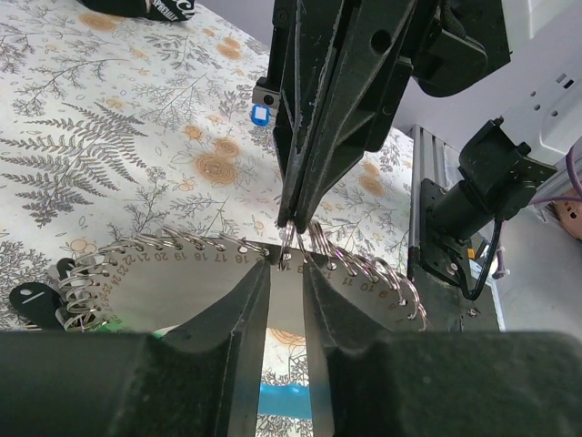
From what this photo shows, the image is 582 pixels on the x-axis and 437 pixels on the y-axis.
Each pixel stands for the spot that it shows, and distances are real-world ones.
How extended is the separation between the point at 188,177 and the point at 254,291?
251 mm

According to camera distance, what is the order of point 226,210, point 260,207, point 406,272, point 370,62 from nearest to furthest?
point 370,62
point 226,210
point 260,207
point 406,272

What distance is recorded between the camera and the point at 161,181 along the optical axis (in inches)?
12.36

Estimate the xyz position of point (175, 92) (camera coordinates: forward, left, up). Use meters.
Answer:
(0.412, 0.138, 0.153)

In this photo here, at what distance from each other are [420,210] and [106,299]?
16.04 inches

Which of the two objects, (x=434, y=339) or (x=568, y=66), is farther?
(x=568, y=66)

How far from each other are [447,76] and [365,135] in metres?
0.106

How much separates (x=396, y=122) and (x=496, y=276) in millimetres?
383

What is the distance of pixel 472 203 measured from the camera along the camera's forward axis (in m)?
0.423

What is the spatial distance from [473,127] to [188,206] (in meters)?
0.611

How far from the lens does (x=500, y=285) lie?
0.456 meters

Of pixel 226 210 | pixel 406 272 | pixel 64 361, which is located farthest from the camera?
pixel 406 272

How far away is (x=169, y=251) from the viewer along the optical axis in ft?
0.570

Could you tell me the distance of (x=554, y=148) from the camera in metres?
0.351

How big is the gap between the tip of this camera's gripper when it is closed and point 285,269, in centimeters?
1.6

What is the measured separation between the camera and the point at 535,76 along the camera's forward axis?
604mm

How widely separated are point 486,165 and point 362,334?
38.4 centimetres

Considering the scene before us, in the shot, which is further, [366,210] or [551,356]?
[366,210]

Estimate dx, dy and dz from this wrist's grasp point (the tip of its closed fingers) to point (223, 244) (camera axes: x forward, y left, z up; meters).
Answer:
(0.018, 0.029, 0.008)

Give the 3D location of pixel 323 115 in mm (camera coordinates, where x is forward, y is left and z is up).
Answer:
(138, -12, 42)

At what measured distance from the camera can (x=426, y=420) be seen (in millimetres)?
29

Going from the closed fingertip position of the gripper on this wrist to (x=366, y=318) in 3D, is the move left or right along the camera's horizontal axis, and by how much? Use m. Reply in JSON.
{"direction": "right", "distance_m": 0.022}

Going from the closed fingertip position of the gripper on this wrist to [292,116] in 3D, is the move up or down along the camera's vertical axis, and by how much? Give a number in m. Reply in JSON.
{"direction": "up", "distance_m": 0.068}

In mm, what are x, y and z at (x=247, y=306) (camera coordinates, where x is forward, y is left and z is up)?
(95, 12, -22)

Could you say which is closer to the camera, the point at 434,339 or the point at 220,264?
the point at 434,339

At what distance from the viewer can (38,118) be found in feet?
0.976

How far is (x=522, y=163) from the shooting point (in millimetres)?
361
